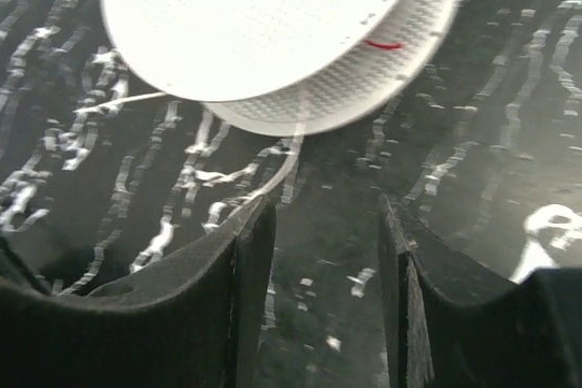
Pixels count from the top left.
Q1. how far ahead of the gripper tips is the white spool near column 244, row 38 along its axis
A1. 0.103m.

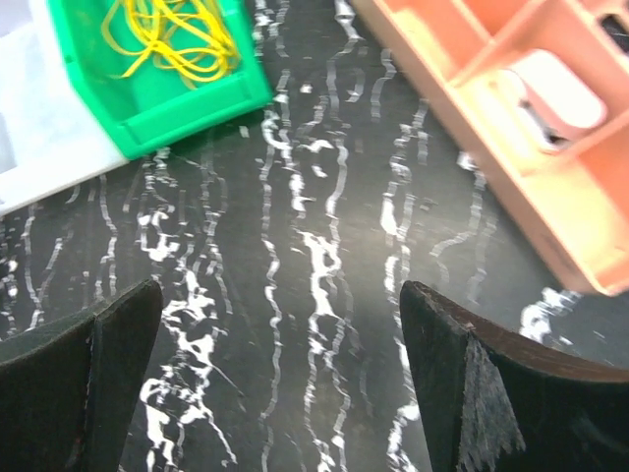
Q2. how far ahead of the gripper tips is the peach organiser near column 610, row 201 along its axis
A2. 0.124m.

